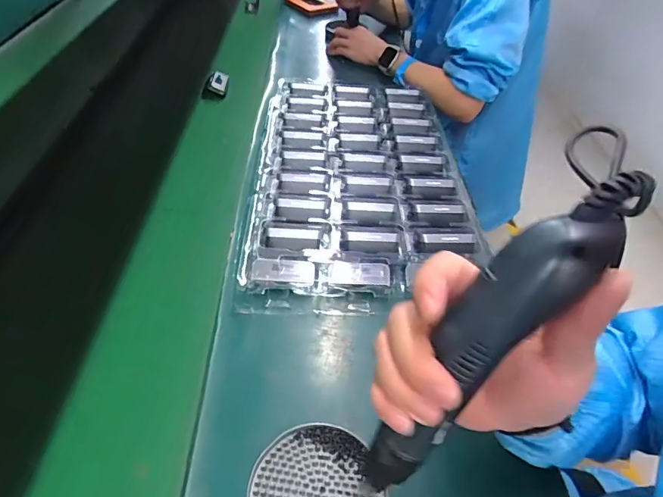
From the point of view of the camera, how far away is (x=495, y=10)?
77.4cm

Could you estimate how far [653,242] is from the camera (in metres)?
1.738

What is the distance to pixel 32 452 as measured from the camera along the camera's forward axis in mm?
546

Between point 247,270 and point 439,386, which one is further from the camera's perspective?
point 247,270

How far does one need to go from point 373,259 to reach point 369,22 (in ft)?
2.978

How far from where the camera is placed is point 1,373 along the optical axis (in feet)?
1.795

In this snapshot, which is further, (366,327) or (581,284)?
(366,327)

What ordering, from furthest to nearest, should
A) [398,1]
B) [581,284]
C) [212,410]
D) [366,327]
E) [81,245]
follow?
1. [398,1]
2. [81,245]
3. [366,327]
4. [212,410]
5. [581,284]

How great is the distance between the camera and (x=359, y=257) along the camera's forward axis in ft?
1.757

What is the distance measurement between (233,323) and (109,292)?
22.1 cm

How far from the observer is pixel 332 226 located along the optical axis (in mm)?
579

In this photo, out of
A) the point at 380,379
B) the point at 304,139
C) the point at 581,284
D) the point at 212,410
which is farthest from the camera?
the point at 304,139

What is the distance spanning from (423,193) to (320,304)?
8.94 inches

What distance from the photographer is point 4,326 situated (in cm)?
55.4

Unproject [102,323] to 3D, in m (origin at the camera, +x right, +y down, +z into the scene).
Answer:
(-0.312, 0.103, 0.602)

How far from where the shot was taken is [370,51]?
101.4 centimetres

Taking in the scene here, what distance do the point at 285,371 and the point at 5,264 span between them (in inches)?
14.98

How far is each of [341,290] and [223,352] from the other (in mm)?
153

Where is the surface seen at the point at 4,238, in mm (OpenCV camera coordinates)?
(-403, -13, 545)

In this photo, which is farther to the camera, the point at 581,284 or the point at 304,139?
the point at 304,139

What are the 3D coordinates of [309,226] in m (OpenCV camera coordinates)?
(-0.028, -0.028, 0.567)

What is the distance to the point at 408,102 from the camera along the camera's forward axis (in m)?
0.817

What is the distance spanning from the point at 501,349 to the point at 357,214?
384 mm
